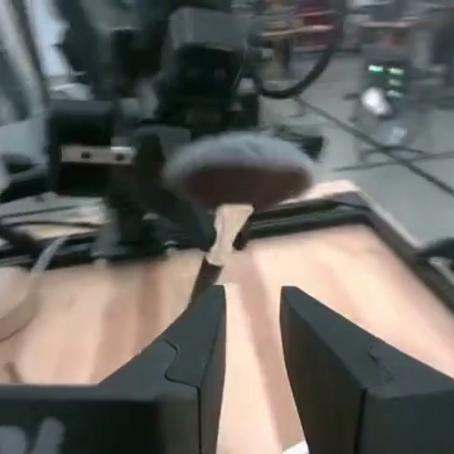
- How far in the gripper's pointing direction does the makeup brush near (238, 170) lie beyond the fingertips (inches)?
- 3.1 in
